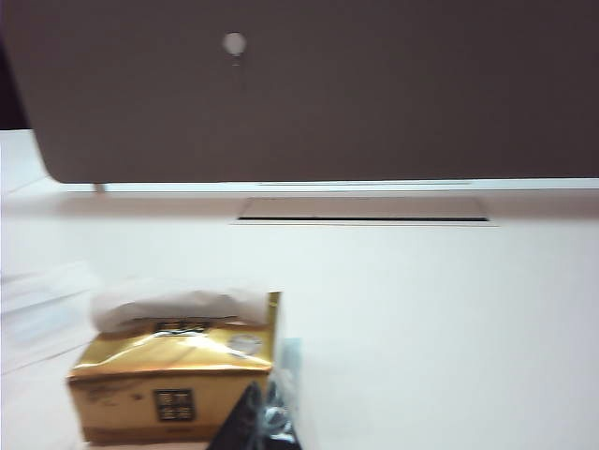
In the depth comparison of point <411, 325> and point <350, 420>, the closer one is point <350, 420>.
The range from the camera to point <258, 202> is 727 millimetres.
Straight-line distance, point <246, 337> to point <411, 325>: 174 millimetres.
